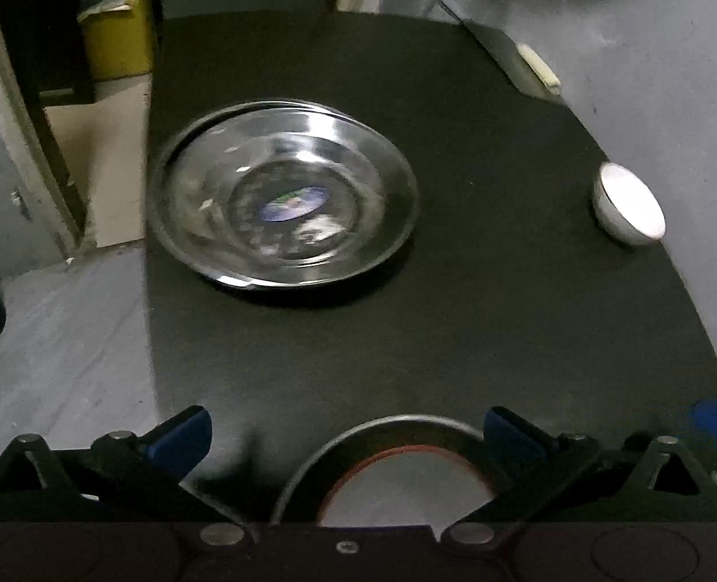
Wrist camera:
Answer this for the image: the spot at pixel [316, 436] closer to the camera than the spot at pixel [131, 8]? Format: JSON
Answer: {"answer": true}
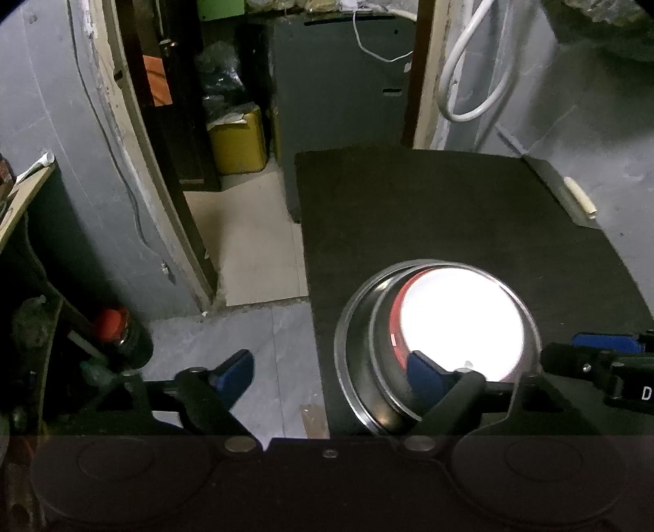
Answer this for the image: the spot at pixel [273, 377] closer to the camera than the spot at pixel [473, 484]? Format: JSON
Answer: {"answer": false}
